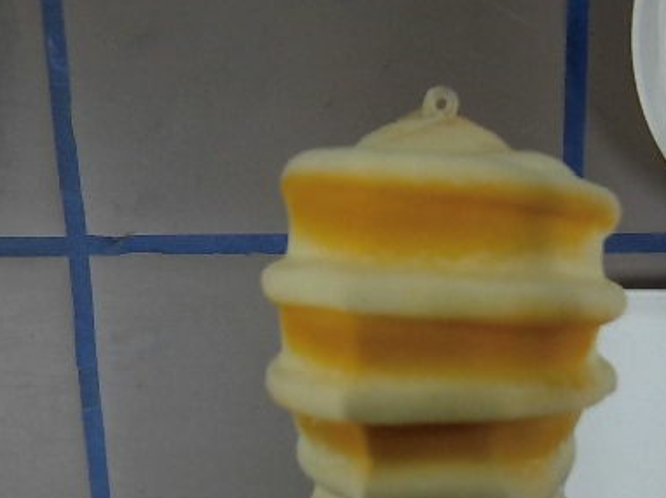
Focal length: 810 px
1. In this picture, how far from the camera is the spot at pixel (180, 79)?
Depth: 381 mm.
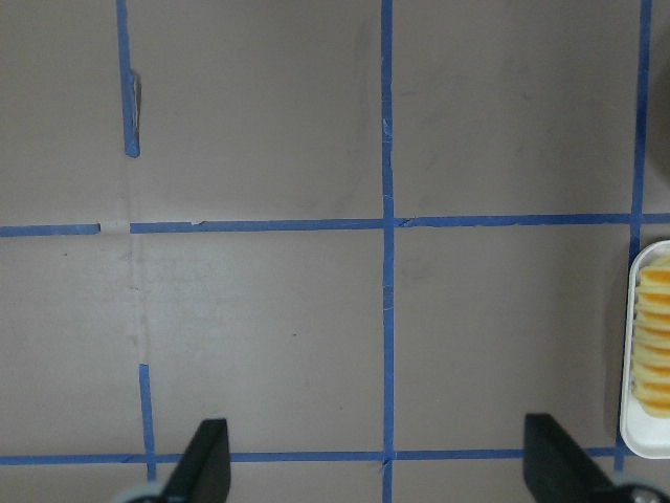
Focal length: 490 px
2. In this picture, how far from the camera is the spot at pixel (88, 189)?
Depth: 466 mm.
